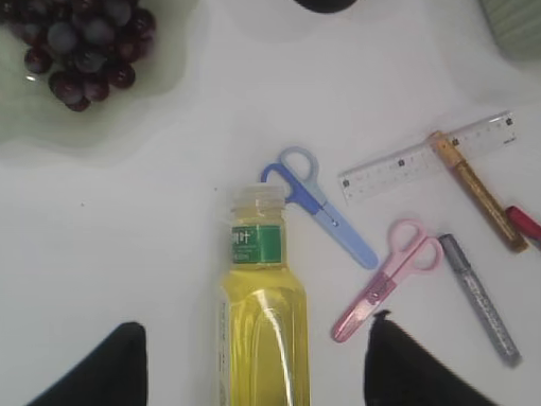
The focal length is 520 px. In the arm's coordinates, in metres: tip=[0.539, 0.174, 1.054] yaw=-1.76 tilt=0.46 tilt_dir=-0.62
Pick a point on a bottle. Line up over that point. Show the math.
Bottle: at (262, 306)
Spot straight below the gripper: (176, 277)
Error right in the image ≈ 0.055 m
Error up in the image ≈ -0.017 m
Image right, in the arm's axes = (cos(yaw), sin(yaw)) = (cos(-1.76), sin(-1.76)) = (-0.188, -0.982)
Image up, in the arm's axes = (-sin(yaw), cos(yaw)) = (0.982, -0.188)
Move = error right × image right + error up × image up = 0.055 × (-0.188, -0.982) + (-0.017) × (0.982, -0.188) = (-0.027, -0.051) m
New position = tip + move = (0.539, 0.174) + (-0.027, -0.051) = (0.512, 0.123) m
Distance to move = √((-0.027)² + (-0.051)²) = 0.058 m
Lined up to begin with (within 0.02 m)? 0.058 ≥ 0.02, so no
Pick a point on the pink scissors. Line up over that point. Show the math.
Pink scissors: at (401, 264)
Spot straight below the gripper: (176, 277)
Error right in the image ≈ 0.187 m
Error up in the image ≈ 0.011 m
Image right, in the arm's axes = (cos(yaw), sin(yaw)) = (cos(-1.76), sin(-1.76)) = (-0.188, -0.982)
Image up, in the arm's axes = (-sin(yaw), cos(yaw)) = (0.982, -0.188)
Move = error right × image right + error up × image up = 0.187 × (-0.188, -0.982) + 0.011 × (0.982, -0.188) = (-0.024, -0.186) m
New position = tip + move = (0.539, 0.174) + (-0.024, -0.186) = (0.515, -0.012) m
Distance to move = √((-0.024)² + (-0.186)²) = 0.188 m
Lined up to begin with (within 0.02 m)? 0.188 ≥ 0.02, so no
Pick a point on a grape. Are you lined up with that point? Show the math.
Grape: at (62, 37)
Spot straight below the gripper: (176, 277)
Error right in the image ≈ -0.079 m
Error up in the image ≈ 0.156 m
Image right, in the arm's axes = (cos(yaw), sin(yaw)) = (cos(-1.76), sin(-1.76)) = (-0.188, -0.982)
Image up, in the arm's axes = (-sin(yaw), cos(yaw)) = (0.982, -0.188)
Move = error right × image right + error up × image up = -0.079 × (-0.188, -0.982) + 0.156 × (0.982, -0.188) = (0.168, 0.048) m
New position = tip + move = (0.539, 0.174) + (0.168, 0.048) = (0.707, 0.222) m
Distance to move = √(0.168² + 0.048²) = 0.175 m
Lined up (within 0.02 m)? 0.175 ≥ 0.02, so no
